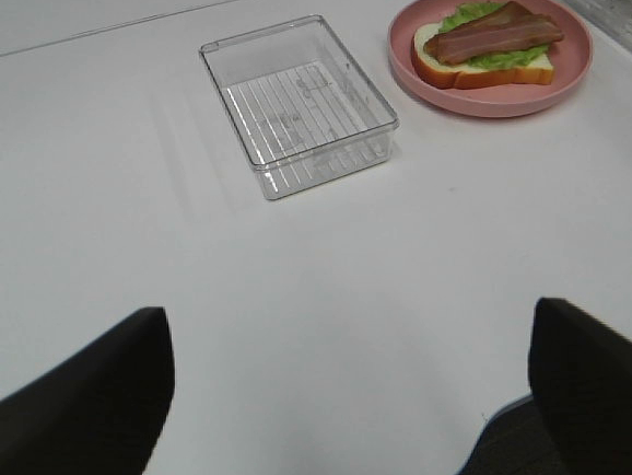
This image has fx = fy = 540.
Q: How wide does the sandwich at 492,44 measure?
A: ~0.152 m.
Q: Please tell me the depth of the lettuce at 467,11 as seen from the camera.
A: ~0.598 m.
